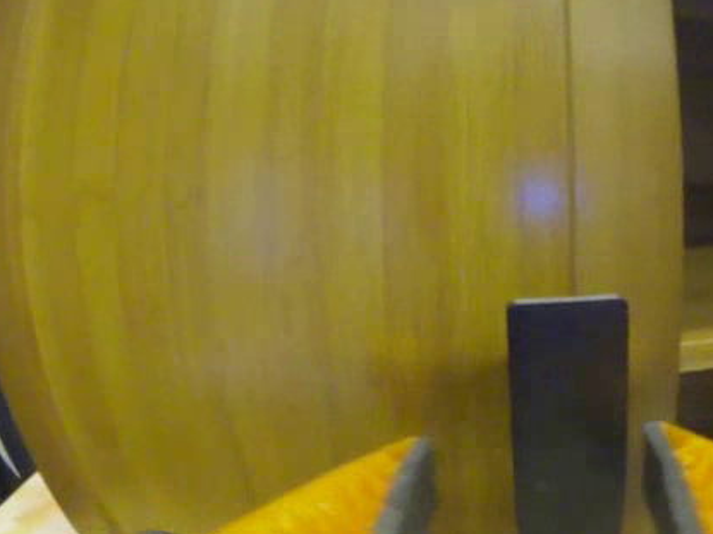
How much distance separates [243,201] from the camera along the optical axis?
0.619 feet

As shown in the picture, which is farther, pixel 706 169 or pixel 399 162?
pixel 706 169

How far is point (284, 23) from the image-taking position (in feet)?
0.574

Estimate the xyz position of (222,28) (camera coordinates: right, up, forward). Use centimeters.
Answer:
(-5.4, 9.2, 17.9)

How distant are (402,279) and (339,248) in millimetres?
24

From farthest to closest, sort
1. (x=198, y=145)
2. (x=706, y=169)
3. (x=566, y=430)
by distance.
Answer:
(x=706, y=169) → (x=198, y=145) → (x=566, y=430)

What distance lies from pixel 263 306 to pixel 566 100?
13.1 centimetres

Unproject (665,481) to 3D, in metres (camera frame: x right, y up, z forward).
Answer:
(0.067, -0.062, 0.108)

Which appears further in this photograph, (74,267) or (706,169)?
(706,169)

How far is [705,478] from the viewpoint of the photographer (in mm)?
103

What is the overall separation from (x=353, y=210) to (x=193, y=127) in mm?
68

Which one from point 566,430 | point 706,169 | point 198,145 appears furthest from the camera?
point 706,169

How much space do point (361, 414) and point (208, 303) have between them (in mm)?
70

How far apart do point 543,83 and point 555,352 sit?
0.097m

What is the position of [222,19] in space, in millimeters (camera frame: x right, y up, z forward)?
(-54, 96, 178)

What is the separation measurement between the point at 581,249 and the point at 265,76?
4.99 inches

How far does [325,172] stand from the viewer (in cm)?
18.1

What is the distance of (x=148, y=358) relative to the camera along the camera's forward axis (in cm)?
21.1

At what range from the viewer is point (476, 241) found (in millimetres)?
174

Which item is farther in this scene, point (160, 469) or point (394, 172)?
point (160, 469)

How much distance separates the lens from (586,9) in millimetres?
151

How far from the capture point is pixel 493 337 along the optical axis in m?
0.180

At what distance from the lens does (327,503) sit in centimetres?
13.2
